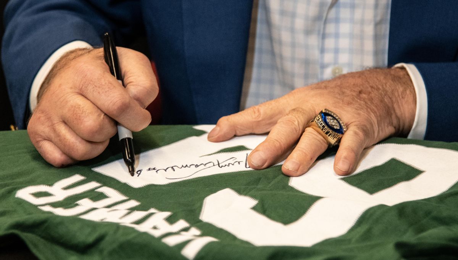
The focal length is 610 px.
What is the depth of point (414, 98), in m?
0.588
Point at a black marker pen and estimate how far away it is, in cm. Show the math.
Position in the image: (121, 130)
Endpoints: (106, 32), (132, 175)
Size in the image = sqrt((132 - 106)^2 + (175 - 32)^2) = 145 px
True size: about 11.7 cm
Distance from the camera = focal length * true size / size in the image = 610 * 11.7 / 145 = 49.2 cm
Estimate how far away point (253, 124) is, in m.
0.541
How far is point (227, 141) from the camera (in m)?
0.536
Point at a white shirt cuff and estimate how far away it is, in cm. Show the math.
Position in the image: (421, 101)
Endpoints: (412, 64), (421, 139)
Size in the image = sqrt((421 - 412)^2 + (139 - 64)^2) = 76 px
True size: about 7.3 cm
Distance from the camera = focal length * true size / size in the image = 610 * 7.3 / 76 = 58.6 cm
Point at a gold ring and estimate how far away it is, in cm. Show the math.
Position in the image: (328, 126)
Endpoints: (316, 114), (341, 138)
Size in the image = sqrt((341 - 316)^2 + (138 - 114)^2) = 35 px
True size: about 2.8 cm
Distance from the camera = focal length * true size / size in the image = 610 * 2.8 / 35 = 48.8 cm
